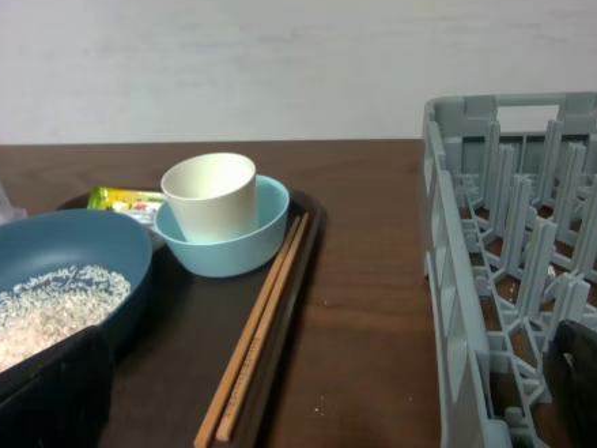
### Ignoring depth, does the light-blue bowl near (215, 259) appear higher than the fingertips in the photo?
Yes.

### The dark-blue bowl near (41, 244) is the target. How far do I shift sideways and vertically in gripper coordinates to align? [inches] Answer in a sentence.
Go 10 inches left and 5 inches down.

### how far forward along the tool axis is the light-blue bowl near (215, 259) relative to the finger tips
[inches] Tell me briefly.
Around 9 inches to go.

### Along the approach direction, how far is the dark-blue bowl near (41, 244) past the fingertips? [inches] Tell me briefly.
Approx. 11 inches.

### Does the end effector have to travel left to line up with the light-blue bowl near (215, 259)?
yes

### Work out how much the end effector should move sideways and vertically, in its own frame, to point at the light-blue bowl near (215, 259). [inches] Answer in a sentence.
It's 3 inches left and 5 inches down.

